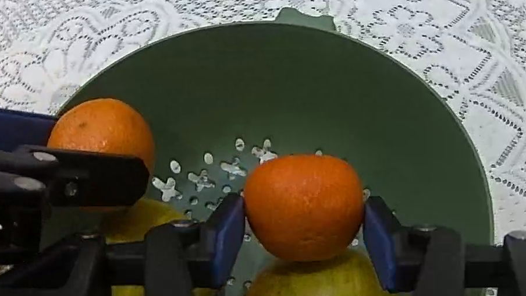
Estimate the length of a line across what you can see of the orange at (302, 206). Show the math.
Actual span ≈ 3.6 cm
Opposite edges: (302, 154), (302, 261)
Span in the image = 261 - 154 = 107 px
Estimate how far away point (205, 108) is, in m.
0.243
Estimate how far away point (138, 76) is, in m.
0.214
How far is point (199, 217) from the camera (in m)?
0.238
